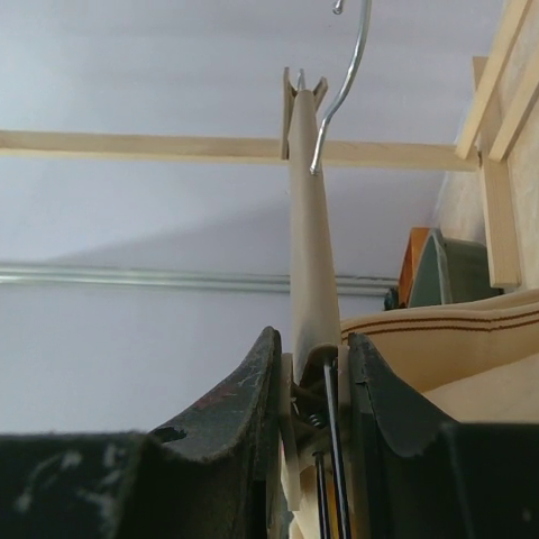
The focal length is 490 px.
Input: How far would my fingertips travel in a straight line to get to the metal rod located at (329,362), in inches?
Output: Estimated at 0.5 inches.
